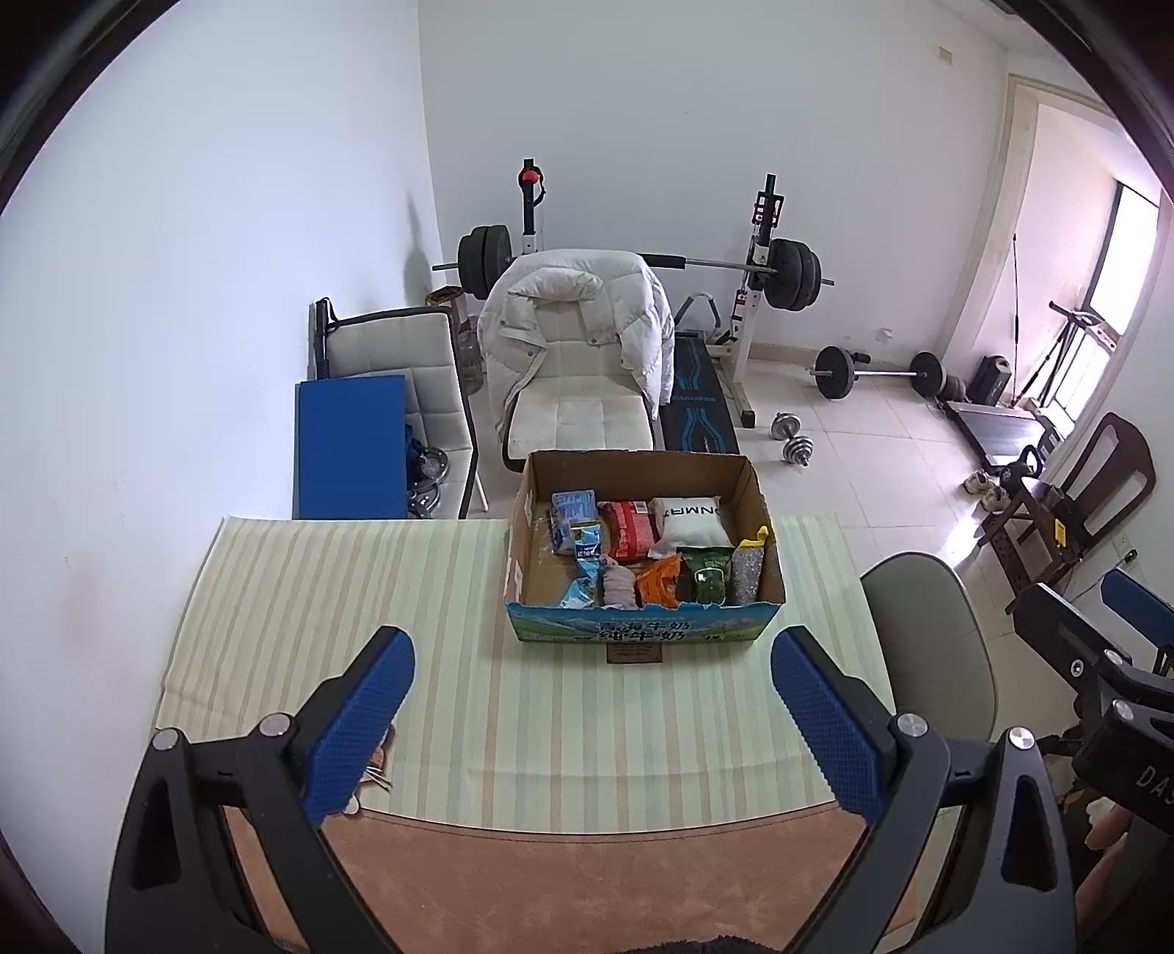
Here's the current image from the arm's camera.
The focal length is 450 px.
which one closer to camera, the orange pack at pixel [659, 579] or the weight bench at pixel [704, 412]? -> The orange pack is nearer the lens.
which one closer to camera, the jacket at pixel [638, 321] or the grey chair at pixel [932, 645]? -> The grey chair is nearer the lens.
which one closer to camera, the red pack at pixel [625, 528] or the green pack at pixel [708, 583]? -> The green pack is nearer the lens.
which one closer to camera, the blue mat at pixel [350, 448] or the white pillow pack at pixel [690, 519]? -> The white pillow pack is nearer the lens.
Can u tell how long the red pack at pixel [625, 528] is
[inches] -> I'd guess 3.7 in.
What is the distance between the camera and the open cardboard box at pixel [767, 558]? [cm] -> The depth is 55.5 cm.
